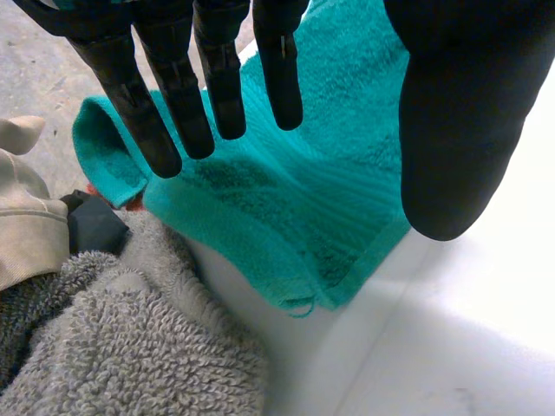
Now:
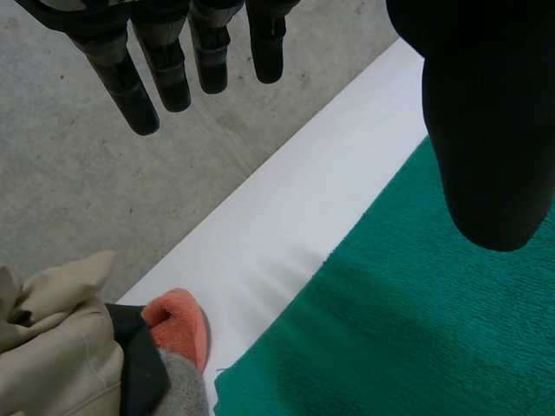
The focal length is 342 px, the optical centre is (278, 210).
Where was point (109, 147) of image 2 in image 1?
[21, 52]
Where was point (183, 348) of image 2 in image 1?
[142, 207]
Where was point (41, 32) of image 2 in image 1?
out of view
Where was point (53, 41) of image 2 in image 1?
out of view
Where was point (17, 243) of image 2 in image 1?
out of view
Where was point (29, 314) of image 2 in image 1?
out of view
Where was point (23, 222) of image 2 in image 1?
out of view
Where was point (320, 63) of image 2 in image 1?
out of view
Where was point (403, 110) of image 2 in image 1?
out of view
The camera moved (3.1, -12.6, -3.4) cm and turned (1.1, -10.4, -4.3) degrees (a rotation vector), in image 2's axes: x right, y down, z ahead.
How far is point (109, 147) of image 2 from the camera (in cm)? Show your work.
Same point in image 1: (21, 52)
Lens distortion: small
With the camera's turn undone = (21, 52) rotated by (-1.1, 10.4, 4.3) degrees = (119, 61)
Parallax in y = 61 - 147 = -86 px
Pixels from centre = 61 - 210 = -149 px
Depth = (focal length * move down - pixels from centre * move ahead) / parallax = (342 * (-12.6) - (-149) * (-3.4)) / (-86) = (-4309.2 - 506.6) / (-86) = -4815.8 / (-86) = 56.0 cm
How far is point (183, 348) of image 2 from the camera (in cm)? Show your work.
Same point in image 1: (142, 207)
Lens distortion: small
With the camera's turn undone = (142, 207) rotated by (-1.1, 10.4, 4.3) degrees = (210, 206)
Parallax in y = 206 - 348 = -142 px
Pixels from centre = 206 - 210 = -4 px
Depth = (focal length * move down - pixels from centre * move ahead) / parallax = (342 * (-12.6) - (-4) * (-3.4)) / (-142) = (-4309.2 - 13.6) / (-142) = -4322.8 / (-142) = 30.4 cm
